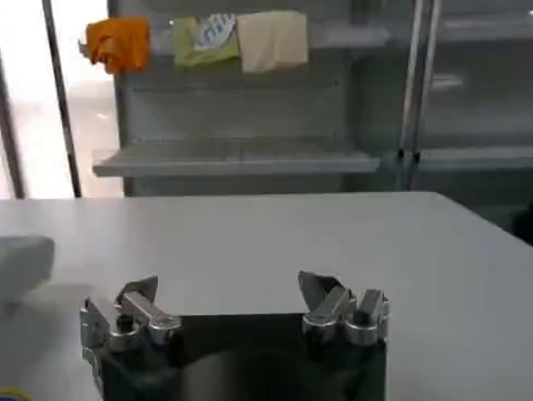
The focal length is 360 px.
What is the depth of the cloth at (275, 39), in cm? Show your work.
True size ~ 18.8 cm
Endpoints: (240, 44), (307, 36)
Size in the image = sqrt((307 - 240)**2 + (44 - 36)**2) = 67 px
Distance from the camera = focal length * true size / size in the image = 360 * 18.8 / 67 = 101.0 cm
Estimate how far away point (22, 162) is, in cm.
183.7
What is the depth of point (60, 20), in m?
1.57
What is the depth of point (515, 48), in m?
1.27
